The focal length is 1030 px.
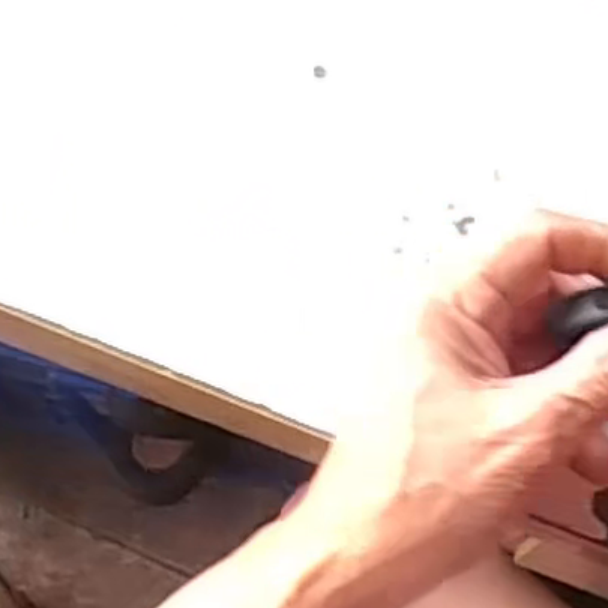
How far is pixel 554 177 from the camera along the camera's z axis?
1.318ft

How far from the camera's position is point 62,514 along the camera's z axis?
1.107m

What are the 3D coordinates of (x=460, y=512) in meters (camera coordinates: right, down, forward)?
(0.043, 0.057, 0.280)

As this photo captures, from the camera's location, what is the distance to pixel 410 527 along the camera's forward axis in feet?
0.919

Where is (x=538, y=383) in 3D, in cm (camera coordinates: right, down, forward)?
(6.7, 2.3, 29.1)

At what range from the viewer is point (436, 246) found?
15.35 inches

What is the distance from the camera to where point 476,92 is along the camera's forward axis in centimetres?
41.5

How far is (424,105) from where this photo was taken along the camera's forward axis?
413 mm

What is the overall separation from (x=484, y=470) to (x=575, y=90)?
0.659ft

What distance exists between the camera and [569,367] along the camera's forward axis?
295 mm

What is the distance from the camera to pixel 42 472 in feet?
3.626

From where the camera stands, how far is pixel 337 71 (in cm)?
42.0

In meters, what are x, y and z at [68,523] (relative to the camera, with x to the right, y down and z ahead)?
(-0.252, 0.236, 1.107)
